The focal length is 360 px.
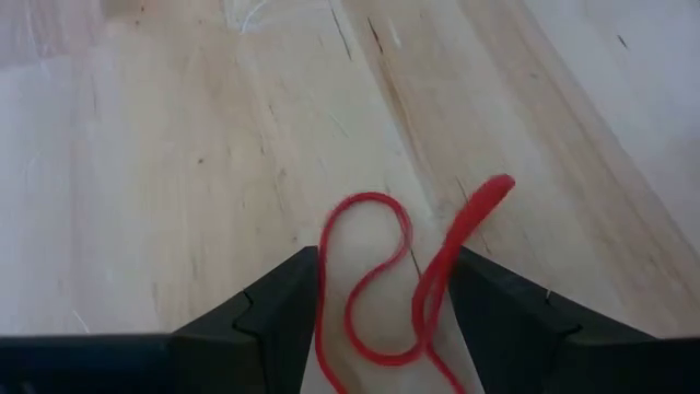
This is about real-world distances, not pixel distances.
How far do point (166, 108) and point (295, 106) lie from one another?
1.89 inches

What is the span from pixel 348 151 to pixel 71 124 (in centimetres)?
10.3

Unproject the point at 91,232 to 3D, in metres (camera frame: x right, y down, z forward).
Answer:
(-0.088, 0.011, 0.118)

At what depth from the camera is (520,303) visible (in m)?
0.069

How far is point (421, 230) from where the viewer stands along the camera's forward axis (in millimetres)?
119

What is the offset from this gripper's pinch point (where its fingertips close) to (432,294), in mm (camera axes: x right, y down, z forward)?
(15, 11, 2)

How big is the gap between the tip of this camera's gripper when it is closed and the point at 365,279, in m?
0.010

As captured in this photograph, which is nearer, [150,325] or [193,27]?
[150,325]

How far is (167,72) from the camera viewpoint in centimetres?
13.5

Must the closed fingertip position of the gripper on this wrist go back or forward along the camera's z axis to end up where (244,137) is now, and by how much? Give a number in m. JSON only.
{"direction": "forward", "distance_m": 0.018}

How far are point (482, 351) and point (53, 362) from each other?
80mm

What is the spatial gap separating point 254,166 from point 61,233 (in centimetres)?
6.8

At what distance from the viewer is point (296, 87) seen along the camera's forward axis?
134 millimetres

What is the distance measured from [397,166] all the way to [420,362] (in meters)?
0.064

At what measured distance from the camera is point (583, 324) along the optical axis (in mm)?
61

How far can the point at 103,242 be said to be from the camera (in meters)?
0.117

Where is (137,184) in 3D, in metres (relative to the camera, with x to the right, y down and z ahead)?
(-0.075, -0.006, 0.123)

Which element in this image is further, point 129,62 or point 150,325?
point 129,62

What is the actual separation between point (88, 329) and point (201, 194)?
53mm

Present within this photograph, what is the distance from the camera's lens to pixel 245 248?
116 mm

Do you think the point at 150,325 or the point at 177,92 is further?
the point at 177,92

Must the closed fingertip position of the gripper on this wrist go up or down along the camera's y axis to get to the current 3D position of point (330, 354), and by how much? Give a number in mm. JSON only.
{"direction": "down", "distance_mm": 27}

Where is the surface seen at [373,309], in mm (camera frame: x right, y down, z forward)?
(6, 34, 111)

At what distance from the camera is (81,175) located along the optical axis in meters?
0.124

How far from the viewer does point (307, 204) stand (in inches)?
4.76
